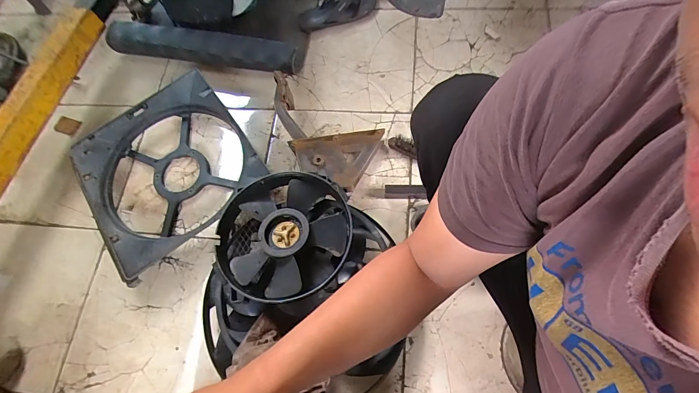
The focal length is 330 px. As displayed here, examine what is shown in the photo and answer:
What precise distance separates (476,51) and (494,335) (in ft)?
2.304

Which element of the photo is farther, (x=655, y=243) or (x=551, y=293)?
(x=551, y=293)

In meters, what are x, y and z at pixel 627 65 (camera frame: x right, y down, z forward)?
(0.170, -0.080, 0.204)

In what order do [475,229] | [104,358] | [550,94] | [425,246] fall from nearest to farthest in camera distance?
[550,94] → [475,229] → [425,246] → [104,358]

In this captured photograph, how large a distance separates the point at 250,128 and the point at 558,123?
869 mm

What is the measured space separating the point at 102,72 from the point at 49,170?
0.350m

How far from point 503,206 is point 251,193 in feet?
2.049

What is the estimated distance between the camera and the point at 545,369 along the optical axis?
1.162 feet

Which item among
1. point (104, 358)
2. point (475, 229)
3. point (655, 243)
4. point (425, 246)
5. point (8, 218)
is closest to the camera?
point (655, 243)

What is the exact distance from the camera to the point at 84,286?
826 millimetres

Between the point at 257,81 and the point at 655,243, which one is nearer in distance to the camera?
the point at 655,243

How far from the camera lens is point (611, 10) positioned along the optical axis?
0.715 feet

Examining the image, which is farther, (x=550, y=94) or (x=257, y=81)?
(x=257, y=81)

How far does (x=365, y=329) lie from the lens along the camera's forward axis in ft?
1.237

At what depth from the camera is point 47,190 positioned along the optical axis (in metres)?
0.930

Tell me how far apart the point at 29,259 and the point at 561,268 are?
115.7cm

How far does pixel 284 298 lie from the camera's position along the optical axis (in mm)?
663

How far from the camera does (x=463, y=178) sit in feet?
1.067

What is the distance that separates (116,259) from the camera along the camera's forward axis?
2.629 ft

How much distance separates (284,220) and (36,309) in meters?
0.657

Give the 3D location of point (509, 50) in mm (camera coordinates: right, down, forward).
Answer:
(425, -390, 891)

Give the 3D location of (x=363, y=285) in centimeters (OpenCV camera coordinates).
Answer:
(1.7, 10.8, 40.6)

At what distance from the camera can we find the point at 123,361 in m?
0.770
